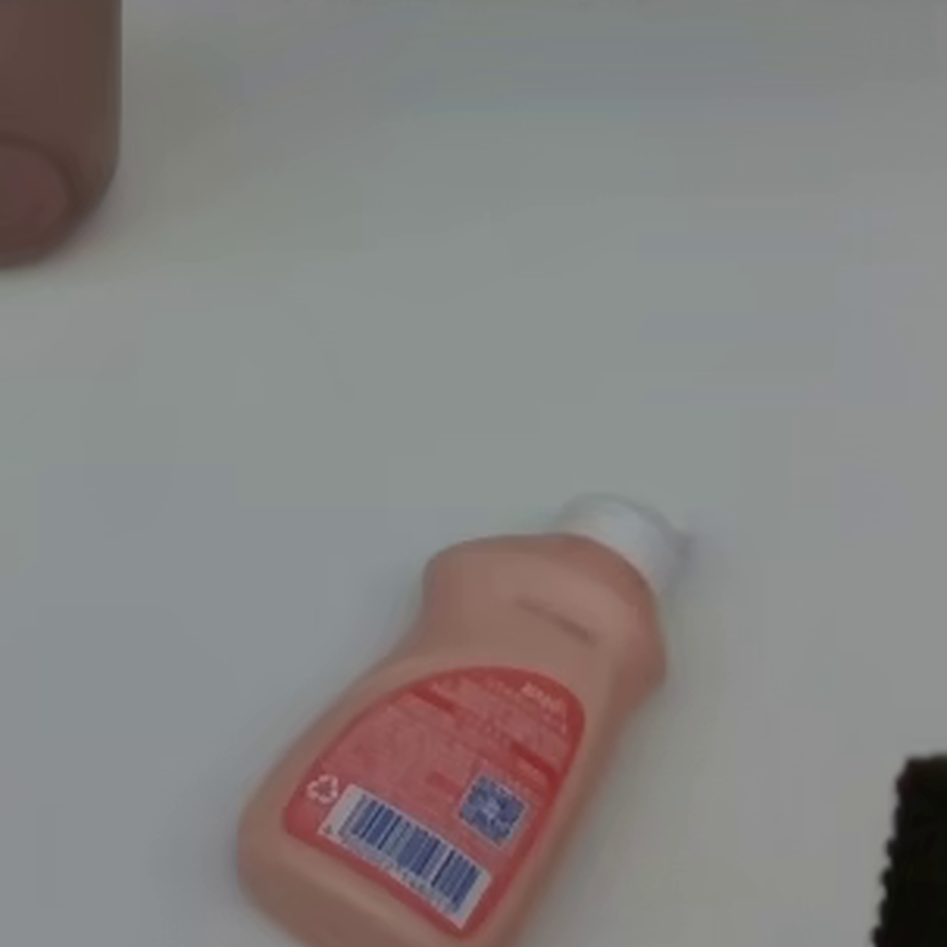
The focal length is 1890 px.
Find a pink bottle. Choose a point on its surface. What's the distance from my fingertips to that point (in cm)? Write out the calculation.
Where the fingertips would meet: pixel (305, 830), depth ≈ 12.4 cm
Pink bottle: pixel (401, 839), depth ≈ 35.5 cm
Forward = object depth − fingertip depth = 35.5 − 12.4 = 23.1 cm
Right of the fingertips ≈ 2.4 cm
Down from the fingertips ≈ 5.8 cm
Total distance = √(forward² + right² + down²) = √(23.1² + 2.4² + 5.8²) = 23.9 cm
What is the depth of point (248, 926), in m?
0.374
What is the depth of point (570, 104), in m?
0.506
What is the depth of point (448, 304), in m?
0.466
